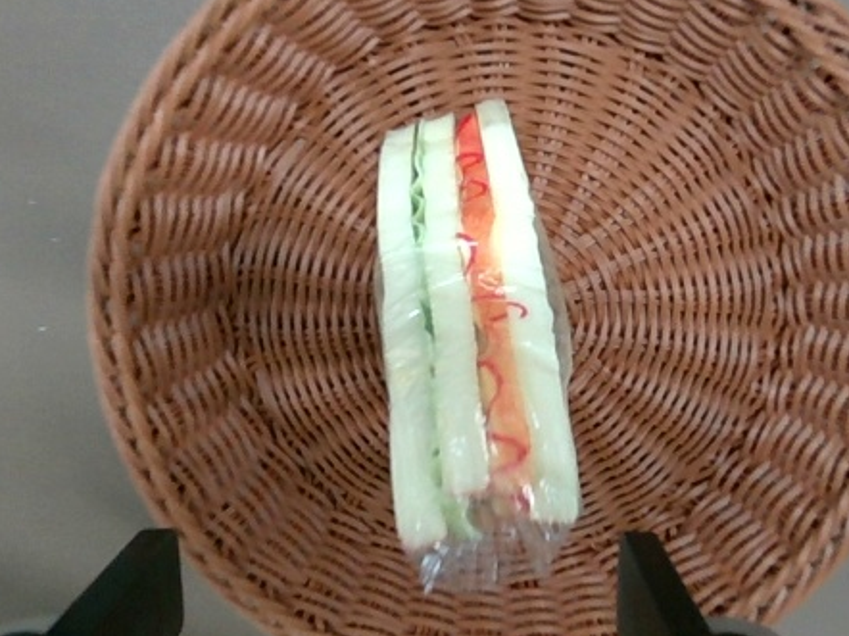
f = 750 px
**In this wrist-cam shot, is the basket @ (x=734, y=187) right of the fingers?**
Yep.

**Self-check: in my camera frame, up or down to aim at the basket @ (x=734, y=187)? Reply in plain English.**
Should be up.

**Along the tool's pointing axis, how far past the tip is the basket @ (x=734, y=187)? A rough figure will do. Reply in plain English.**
Approx. 13 centimetres.

